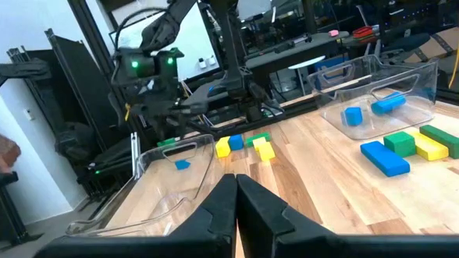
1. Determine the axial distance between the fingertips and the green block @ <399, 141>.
Roughly 27 centimetres.
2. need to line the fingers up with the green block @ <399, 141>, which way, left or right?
Should be right.
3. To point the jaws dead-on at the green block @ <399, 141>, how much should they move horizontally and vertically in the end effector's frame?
Move the gripper 27 centimetres to the right and 8 centimetres down.
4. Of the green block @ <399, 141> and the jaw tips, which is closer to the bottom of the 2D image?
The jaw tips are closer to the bottom edge than the green block @ <399, 141>.
